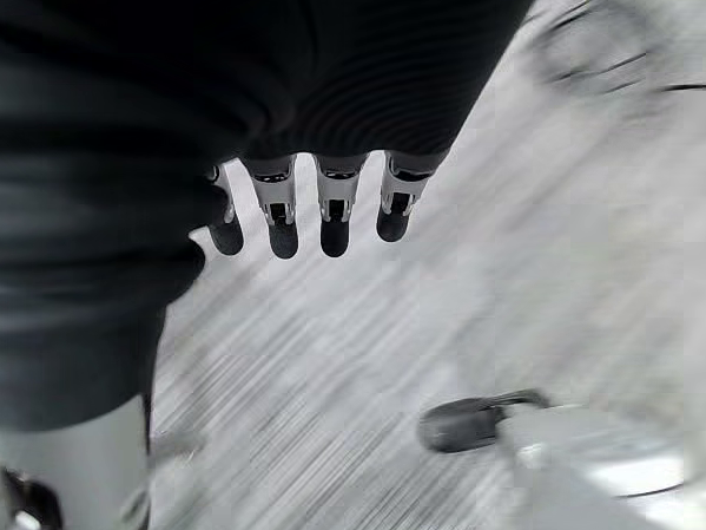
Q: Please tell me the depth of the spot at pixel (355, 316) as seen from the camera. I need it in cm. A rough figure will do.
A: 61 cm
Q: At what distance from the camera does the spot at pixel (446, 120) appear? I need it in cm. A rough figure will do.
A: 9 cm
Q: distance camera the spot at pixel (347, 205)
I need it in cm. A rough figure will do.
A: 16 cm
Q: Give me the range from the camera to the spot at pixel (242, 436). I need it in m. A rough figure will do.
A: 0.55 m
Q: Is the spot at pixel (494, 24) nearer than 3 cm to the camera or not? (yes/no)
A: no
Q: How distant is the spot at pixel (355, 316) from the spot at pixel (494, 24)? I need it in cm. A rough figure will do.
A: 56 cm
